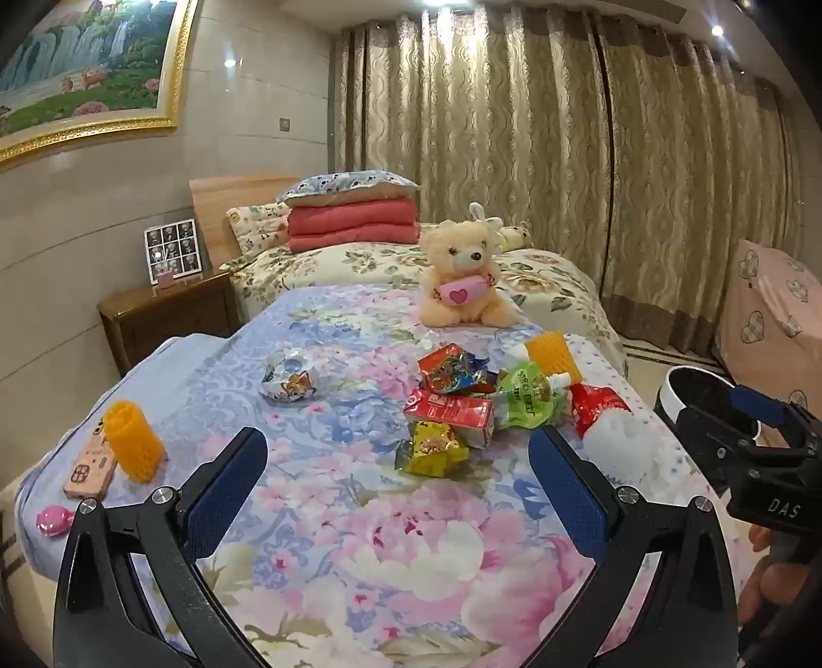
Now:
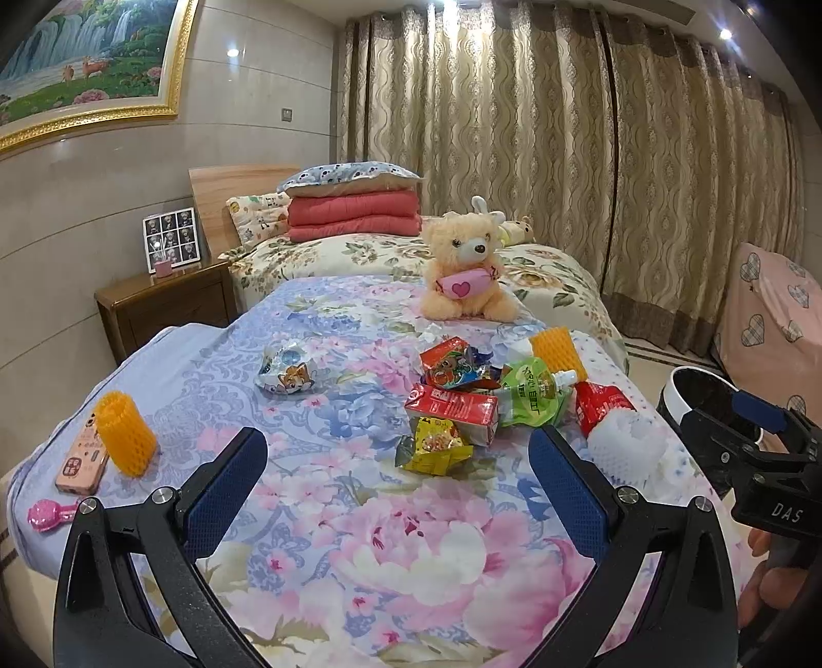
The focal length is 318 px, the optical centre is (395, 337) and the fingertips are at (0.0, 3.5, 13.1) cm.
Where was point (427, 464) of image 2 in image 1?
[425, 466]
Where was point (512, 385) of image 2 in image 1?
[508, 389]
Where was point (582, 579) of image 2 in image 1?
[579, 576]
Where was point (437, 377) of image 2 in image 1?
[435, 382]
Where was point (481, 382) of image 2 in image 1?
[477, 386]
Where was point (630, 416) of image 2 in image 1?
[624, 417]
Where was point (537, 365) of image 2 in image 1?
[532, 368]
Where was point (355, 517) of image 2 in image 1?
[356, 517]
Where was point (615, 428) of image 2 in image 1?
[609, 428]
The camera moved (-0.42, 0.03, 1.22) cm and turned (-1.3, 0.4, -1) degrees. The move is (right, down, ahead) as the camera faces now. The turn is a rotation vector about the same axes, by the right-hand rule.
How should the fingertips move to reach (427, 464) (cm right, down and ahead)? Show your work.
Same point in image 1: (425, 466)
Lens distortion: small
Corrected for the turn = (425, 466) rotated by (1.3, -0.4, 1) degrees = (420, 458)
Disparity in x = 420 − 427 = -7 px, too small to triangulate
Estimated depth ≈ 25.7 cm
Right of the camera ≈ 2.7 cm
Down from the camera ≈ 10.8 cm
Offset = (right, down, depth) − fingertips = (2.7, 10.8, 25.7) − (0.0, 3.5, 13.1) = (2.7, 7.3, 12.6) cm
Between the fingers? no
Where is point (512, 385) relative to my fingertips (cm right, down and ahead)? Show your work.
Same point in image 1: (508, 389)
Lens distortion: small
Corrected for the turn = (508, 389) rotated by (1.3, -0.4, 1) degrees = (504, 383)
Disparity in x = 504 − 512 = -8 px, too small to triangulate
Estimated depth ≈ 31.7 cm
Right of the camera ≈ 12.3 cm
Down from the camera ≈ 5.0 cm
Offset = (right, down, depth) − fingertips = (12.3, 5.0, 31.7) − (0.0, 3.5, 13.1) = (12.3, 1.5, 18.6) cm
Between the fingers? no
